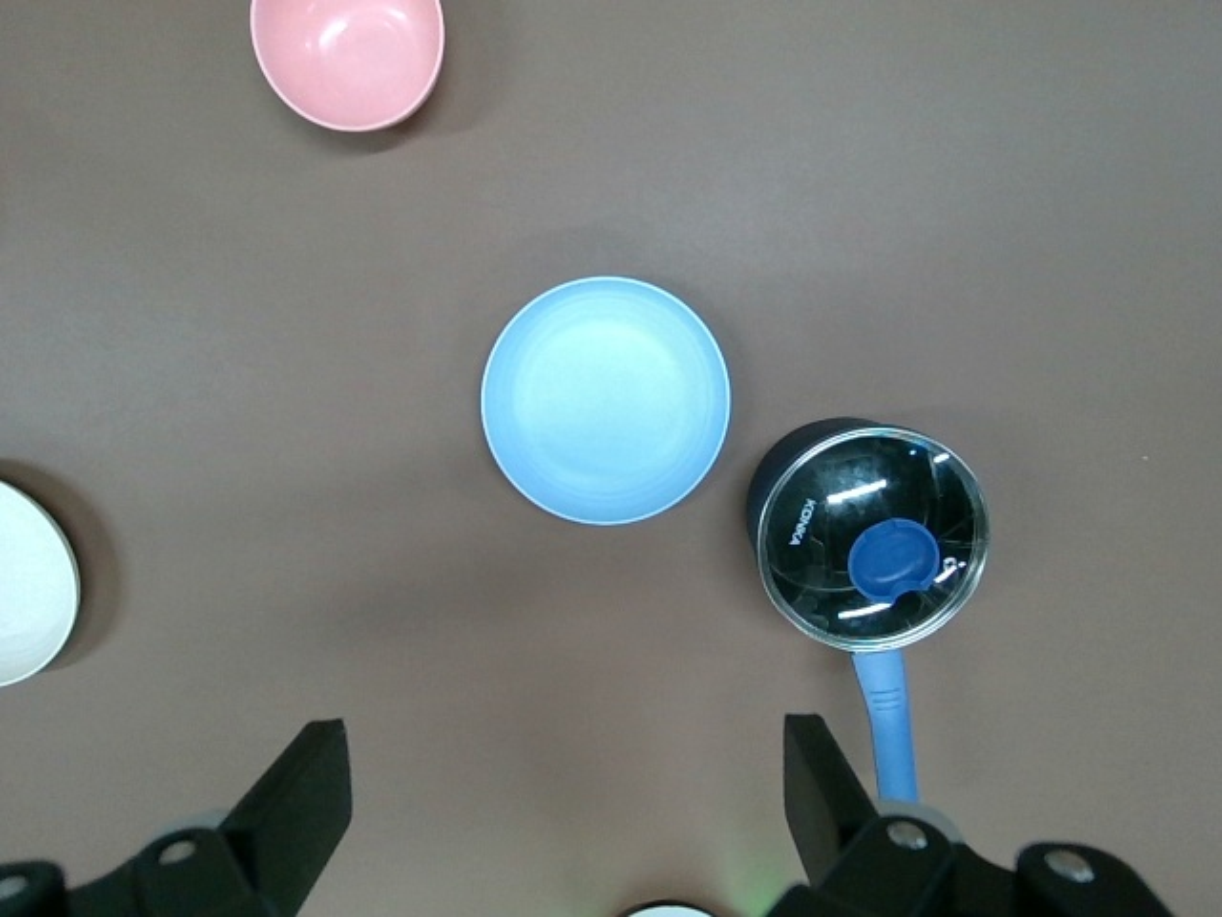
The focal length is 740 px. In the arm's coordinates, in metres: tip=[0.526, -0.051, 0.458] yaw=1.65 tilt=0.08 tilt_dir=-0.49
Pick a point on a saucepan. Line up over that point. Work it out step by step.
Saucepan: at (873, 537)
Where the gripper would land: (620, 433)
Gap right in the picture ~ 0.171 m
Gap up in the picture ~ -0.052 m
Picture right, in the arm's axes = (cos(yaw), sin(yaw)) = (cos(1.65), sin(1.65)) = (-0.079, 0.997)
Picture up, in the arm's axes = (-sin(yaw), cos(yaw)) = (-0.997, -0.079)
Move = gap right * picture right + gap up * picture up = 0.171 * (-0.079, 0.997) + (-0.052) * (-0.997, -0.079) = (0.038, 0.175) m
New position = tip + move = (0.526, -0.051) + (0.038, 0.175) = (0.564, 0.124) m
Distance to move = sqrt(0.038**2 + 0.175**2) = 0.179 m
Lined up already (within 0.02 m)? 0.179 >= 0.02, so no
